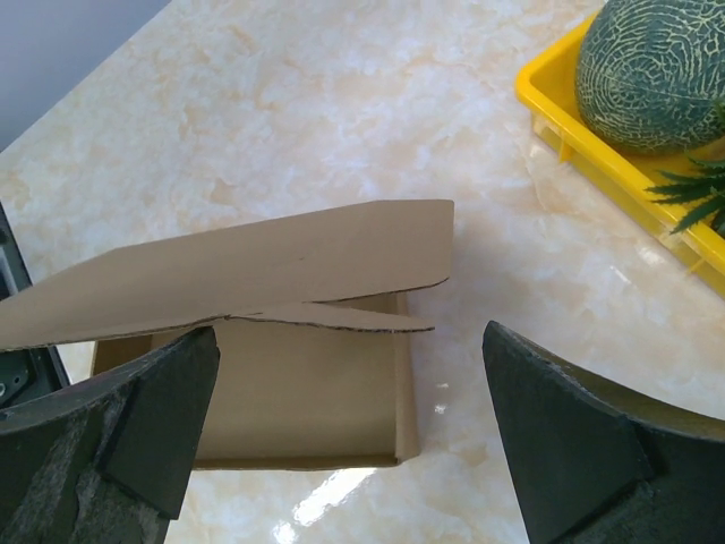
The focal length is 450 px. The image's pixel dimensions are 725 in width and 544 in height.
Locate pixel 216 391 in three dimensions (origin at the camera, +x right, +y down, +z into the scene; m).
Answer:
(-0.130, 0.103, 0.395)

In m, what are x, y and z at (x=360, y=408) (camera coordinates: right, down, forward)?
(-0.001, 0.106, 0.354)

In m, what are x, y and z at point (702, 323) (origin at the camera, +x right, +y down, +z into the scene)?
(0.237, 0.033, 0.305)

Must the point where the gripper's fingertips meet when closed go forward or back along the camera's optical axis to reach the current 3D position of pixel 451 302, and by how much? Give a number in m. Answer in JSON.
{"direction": "forward", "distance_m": 0.212}

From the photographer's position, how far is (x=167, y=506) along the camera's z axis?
10.9cm

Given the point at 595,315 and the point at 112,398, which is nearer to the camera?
the point at 112,398

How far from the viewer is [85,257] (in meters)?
0.500

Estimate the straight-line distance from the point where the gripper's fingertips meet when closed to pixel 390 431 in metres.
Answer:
0.219

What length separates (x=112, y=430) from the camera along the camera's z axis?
0.085 metres

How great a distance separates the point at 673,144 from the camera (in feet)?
0.959

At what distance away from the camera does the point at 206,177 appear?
1.584 feet

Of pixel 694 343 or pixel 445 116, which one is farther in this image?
pixel 445 116

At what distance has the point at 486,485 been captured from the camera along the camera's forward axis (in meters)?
0.313

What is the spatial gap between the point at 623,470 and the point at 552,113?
0.992 ft

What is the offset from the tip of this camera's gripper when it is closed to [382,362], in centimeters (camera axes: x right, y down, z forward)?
(2.0, 5.0, 21.2)

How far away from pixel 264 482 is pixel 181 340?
0.276m

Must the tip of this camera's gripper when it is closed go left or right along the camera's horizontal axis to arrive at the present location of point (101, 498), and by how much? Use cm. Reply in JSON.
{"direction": "left", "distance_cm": 4.5}

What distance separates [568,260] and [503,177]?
90 millimetres

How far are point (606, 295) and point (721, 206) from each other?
0.305 ft

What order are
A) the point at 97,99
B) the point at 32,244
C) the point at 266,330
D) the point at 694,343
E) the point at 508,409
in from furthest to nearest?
1. the point at 97,99
2. the point at 32,244
3. the point at 266,330
4. the point at 694,343
5. the point at 508,409

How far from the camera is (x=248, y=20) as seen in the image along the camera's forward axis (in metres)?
0.545

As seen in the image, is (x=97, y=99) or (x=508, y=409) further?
(x=97, y=99)

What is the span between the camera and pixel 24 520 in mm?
64

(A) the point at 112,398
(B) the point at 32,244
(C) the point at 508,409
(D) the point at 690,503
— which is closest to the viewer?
(D) the point at 690,503

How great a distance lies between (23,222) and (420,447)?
554mm

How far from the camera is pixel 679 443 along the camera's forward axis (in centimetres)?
6.2
